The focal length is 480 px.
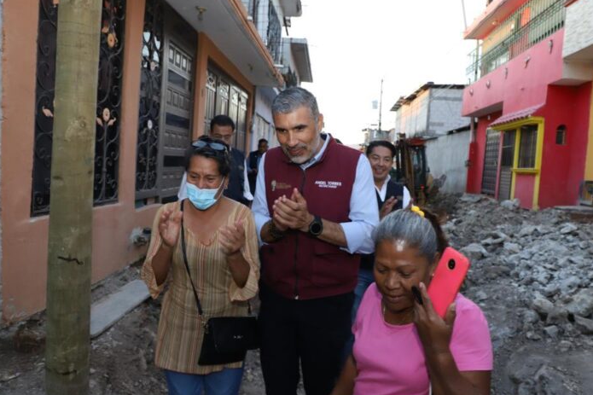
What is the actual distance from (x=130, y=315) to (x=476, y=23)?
19.1 metres

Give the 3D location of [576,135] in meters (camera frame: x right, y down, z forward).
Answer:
(7.15, -1.59, 12.26)

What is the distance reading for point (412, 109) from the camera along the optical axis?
37.7 metres

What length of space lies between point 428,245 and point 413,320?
27 centimetres

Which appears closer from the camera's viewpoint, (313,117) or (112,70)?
(313,117)

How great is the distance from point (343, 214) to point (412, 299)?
794 mm

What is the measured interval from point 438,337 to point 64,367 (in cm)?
199

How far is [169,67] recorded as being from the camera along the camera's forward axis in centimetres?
655

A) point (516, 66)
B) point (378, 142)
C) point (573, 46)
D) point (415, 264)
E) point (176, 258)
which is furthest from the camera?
point (516, 66)

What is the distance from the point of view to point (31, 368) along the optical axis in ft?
9.55

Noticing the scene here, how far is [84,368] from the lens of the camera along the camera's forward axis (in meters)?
2.58

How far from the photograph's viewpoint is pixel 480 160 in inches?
741

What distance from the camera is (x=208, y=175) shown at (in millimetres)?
2304

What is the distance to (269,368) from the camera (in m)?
2.47

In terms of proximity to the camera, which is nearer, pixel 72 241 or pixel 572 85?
pixel 72 241

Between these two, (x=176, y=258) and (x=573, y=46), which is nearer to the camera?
(x=176, y=258)

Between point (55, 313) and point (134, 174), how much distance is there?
320 cm

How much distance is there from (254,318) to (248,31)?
6.39m

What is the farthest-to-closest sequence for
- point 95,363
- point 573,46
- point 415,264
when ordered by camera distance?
point 573,46 > point 95,363 > point 415,264

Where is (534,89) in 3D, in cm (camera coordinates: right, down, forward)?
(658, -300, 1327)

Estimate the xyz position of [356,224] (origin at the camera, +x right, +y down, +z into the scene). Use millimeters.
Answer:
(290, 132, 2326)

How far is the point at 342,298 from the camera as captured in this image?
2.48 m

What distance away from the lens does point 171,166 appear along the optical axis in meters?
7.15
